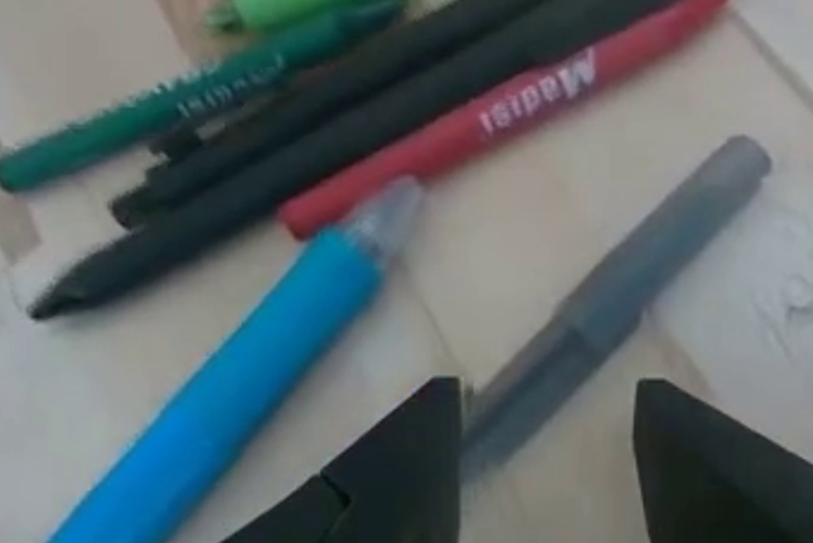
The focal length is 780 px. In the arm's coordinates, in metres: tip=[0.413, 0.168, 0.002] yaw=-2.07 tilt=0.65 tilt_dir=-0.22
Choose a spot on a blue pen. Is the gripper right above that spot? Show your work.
Blue pen: at (225, 422)
Where the gripper would land: (565, 412)
Offset right in the picture ~ -0.054 m
Offset up in the picture ~ -0.001 m
Picture right, in the arm's axes = (cos(yaw), sin(yaw)) = (cos(-2.07), sin(-2.07)) = (-0.479, -0.878)
Picture up, in the arm's axes = (-sin(yaw), cos(yaw)) = (0.878, -0.479)
Move = offset right * picture right + offset up * picture up = -0.054 * (-0.479, -0.878) + (-0.001) * (0.878, -0.479) = (0.025, 0.048) m
New position = tip + move = (0.413, 0.168) + (0.025, 0.048) = (0.438, 0.216) m
Length of the move = sqrt(0.025**2 + 0.048**2) = 0.054 m
Lined up (within 0.02 m)? 0.054 >= 0.02, so no
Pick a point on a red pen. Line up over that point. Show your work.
Red pen: at (510, 111)
Where the gripper would land: (565, 412)
Offset right in the picture ~ -0.007 m
Offset up in the picture ~ 0.052 m
Picture right, in the arm's axes = (cos(yaw), sin(yaw)) = (cos(-2.07), sin(-2.07)) = (-0.479, -0.878)
Picture up, in the arm's axes = (-sin(yaw), cos(yaw)) = (0.878, -0.479)
Move = offset right * picture right + offset up * picture up = -0.007 * (-0.479, -0.878) + 0.052 * (0.878, -0.479) = (0.049, -0.019) m
New position = tip + move = (0.413, 0.168) + (0.049, -0.019) = (0.462, 0.149) m
Length of the move = sqrt(0.049**2 + (-0.019)**2) = 0.053 m
Lined up to begin with (within 0.02 m)? 0.053 >= 0.02, so no
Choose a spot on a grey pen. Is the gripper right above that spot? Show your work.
Grey pen: at (618, 302)
Where the gripper would land: (565, 412)
Offset right in the picture ~ 0.010 m
Offset up in the picture ~ 0.018 m
Picture right, in the arm's axes = (cos(yaw), sin(yaw)) = (cos(-2.07), sin(-2.07)) = (-0.479, -0.878)
Picture up, in the arm's axes = (-sin(yaw), cos(yaw)) = (0.878, -0.479)
Move = offset right * picture right + offset up * picture up = 0.010 * (-0.479, -0.878) + 0.018 * (0.878, -0.479) = (0.011, -0.017) m
New position = tip + move = (0.413, 0.168) + (0.011, -0.017) = (0.424, 0.151) m
Length of the move = sqrt(0.011**2 + (-0.017)**2) = 0.02025 m
Lined up (within 0.02 m)? 0.02025 >= 0.02, so no
